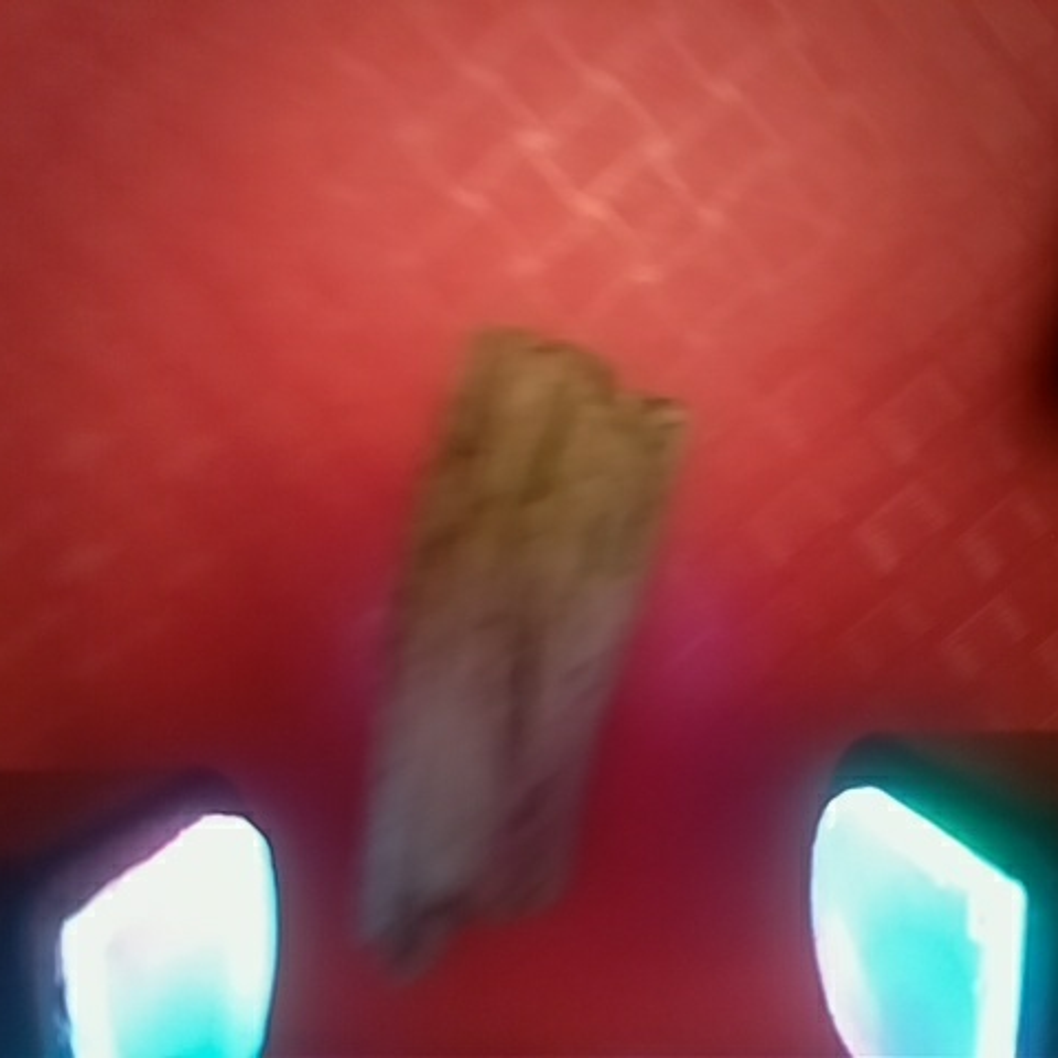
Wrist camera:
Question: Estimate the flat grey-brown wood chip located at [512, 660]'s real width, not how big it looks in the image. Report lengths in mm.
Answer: 23

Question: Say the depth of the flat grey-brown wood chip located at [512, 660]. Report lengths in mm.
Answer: 73

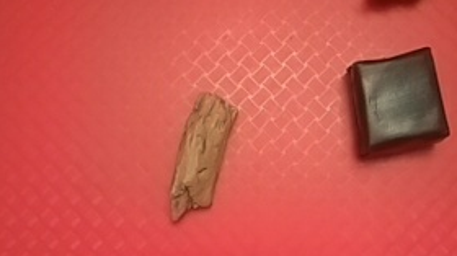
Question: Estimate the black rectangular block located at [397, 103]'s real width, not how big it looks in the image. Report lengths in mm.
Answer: 42

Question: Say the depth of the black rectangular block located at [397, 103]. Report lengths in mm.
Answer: 251

